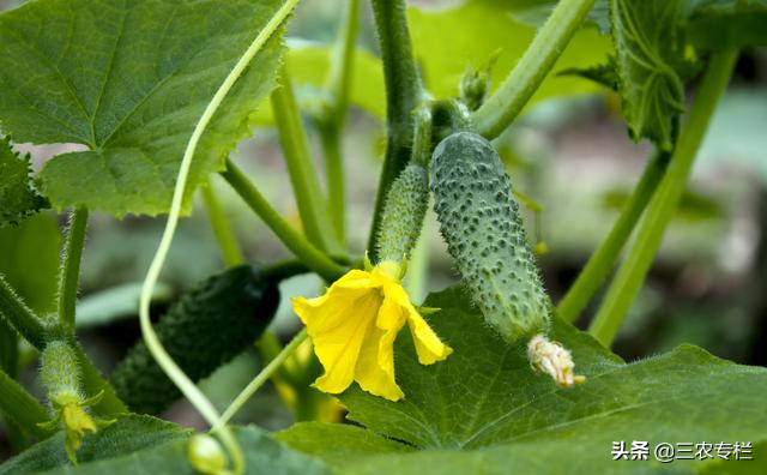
Q: depth of the young cucumber at <494, 250>
I need it in centimeters.
A: roughly 55.7 cm
Q: How far back from the lens is the flower petal at <338, 330>, in centimeters?
A: roughly 57.2 cm
Q: Say the depth of the green stem at <663, 200>. I need it in centimeters.
A: roughly 73.9 cm
Q: In this picture, how far from the camera is the white flower remnant, in centimeters?
A: roughly 53.2 cm
Q: Judging by depth only, is pixel <653, 84> nearer to the viewer than the yellow cucumber flower at <366, 330>? (Y/N)
A: N
Q: In this picture, how far from the camera is pixel <195, 330>, in centimeters?
A: roughly 69.7 cm
Q: Taking depth into account, what's the distance between the white flower remnant at <553, 361> and the young cucumber at <494, 250>, in centimeters?
A: roughly 4.6 cm
